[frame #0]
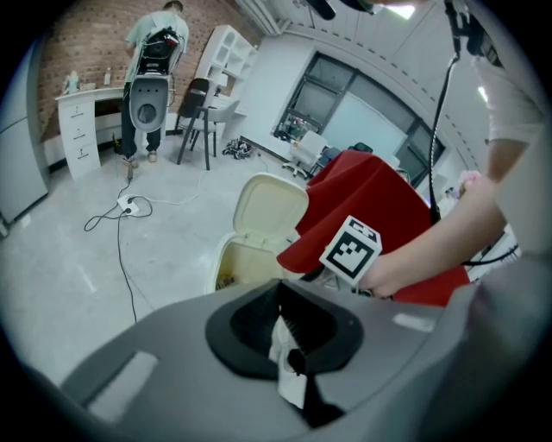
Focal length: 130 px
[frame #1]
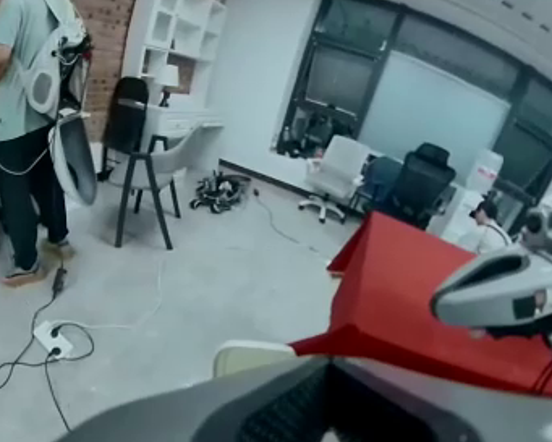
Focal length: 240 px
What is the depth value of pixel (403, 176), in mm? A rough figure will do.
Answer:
around 2130 mm
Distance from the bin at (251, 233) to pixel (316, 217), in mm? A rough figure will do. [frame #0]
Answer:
around 217 mm
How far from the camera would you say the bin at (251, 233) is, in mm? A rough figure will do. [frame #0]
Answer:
around 431 mm
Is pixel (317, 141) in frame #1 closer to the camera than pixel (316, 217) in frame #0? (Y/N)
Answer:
N
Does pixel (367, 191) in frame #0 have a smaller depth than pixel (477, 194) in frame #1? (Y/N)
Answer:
Y
